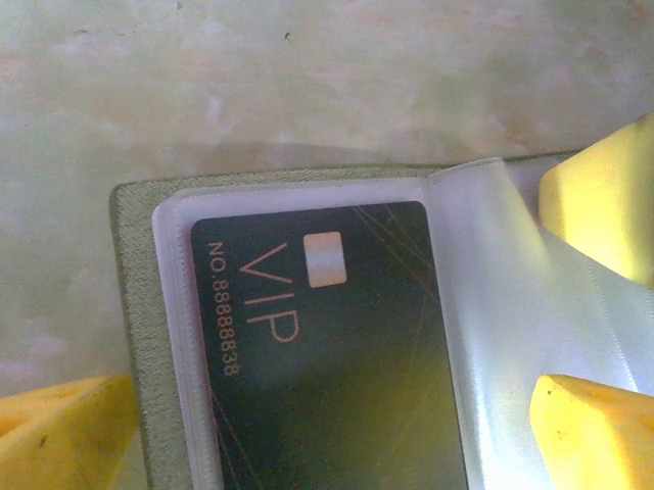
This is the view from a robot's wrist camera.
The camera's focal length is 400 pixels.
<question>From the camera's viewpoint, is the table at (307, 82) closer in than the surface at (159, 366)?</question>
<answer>no</answer>
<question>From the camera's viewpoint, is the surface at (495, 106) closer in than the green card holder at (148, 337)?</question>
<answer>no</answer>
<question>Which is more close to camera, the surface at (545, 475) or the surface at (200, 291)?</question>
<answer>the surface at (200, 291)</answer>
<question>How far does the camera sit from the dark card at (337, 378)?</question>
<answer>approximately 87 mm</answer>
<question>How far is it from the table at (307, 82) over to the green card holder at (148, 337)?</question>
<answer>approximately 76 mm</answer>
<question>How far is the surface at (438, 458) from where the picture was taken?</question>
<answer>approximately 100 mm</answer>
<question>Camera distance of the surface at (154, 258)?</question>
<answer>approximately 83 mm</answer>
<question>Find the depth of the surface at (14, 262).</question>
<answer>approximately 92 mm</answer>
